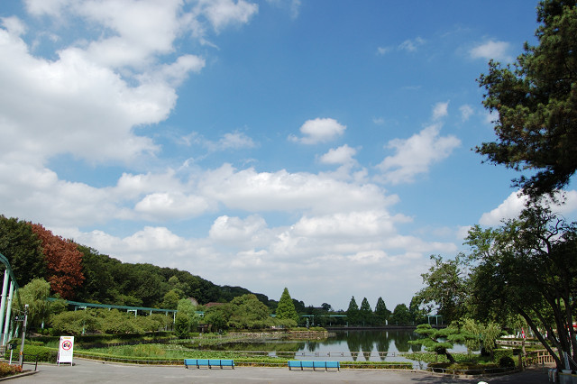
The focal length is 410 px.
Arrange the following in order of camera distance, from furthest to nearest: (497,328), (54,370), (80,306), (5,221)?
(80,306) > (5,221) > (497,328) > (54,370)

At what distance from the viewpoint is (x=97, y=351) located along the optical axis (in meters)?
35.5

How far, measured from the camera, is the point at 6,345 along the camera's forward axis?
29.7 m

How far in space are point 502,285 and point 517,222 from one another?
11.2ft

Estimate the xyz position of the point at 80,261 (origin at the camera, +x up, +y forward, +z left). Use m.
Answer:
(-10.91, 63.38, 32.44)

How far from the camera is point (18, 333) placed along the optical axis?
40719 mm

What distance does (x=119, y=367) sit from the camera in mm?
25156

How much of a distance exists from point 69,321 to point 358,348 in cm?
3960

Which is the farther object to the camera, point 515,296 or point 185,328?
point 185,328

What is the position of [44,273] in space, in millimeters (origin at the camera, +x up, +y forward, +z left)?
(-10847, 53969, 32420)

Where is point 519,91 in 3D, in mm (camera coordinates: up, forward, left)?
(3844, 15523, -8843)

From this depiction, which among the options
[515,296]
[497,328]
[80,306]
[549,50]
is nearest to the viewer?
[549,50]

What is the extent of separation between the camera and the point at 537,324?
1399 inches

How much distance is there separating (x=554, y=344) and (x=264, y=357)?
64.8 feet

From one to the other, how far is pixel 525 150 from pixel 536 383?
12.5m

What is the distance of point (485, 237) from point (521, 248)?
277cm

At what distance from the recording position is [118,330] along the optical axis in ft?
158

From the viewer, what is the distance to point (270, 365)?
2712 centimetres

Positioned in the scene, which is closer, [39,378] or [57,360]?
[39,378]

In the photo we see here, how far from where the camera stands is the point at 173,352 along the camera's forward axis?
37.5m

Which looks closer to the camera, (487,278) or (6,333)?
(487,278)

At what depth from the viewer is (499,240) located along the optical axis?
19906mm

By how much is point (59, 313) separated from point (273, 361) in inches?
1193
